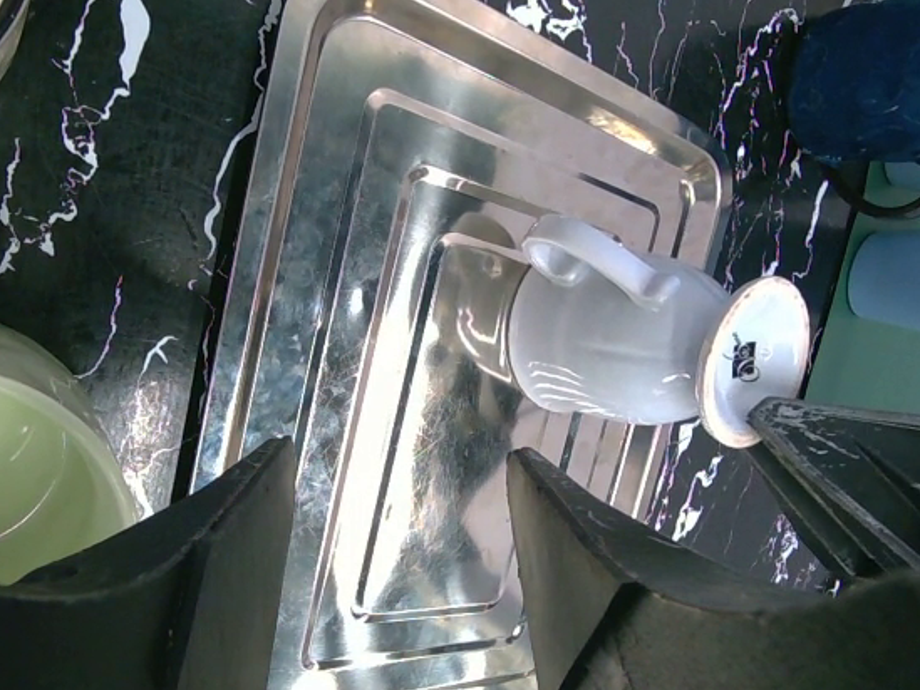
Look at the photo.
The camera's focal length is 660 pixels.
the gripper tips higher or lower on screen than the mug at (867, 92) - lower
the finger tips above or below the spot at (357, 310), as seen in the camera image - below
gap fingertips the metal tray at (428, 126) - 160 millimeters
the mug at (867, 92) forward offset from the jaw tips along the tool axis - 249 millimeters
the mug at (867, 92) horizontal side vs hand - right
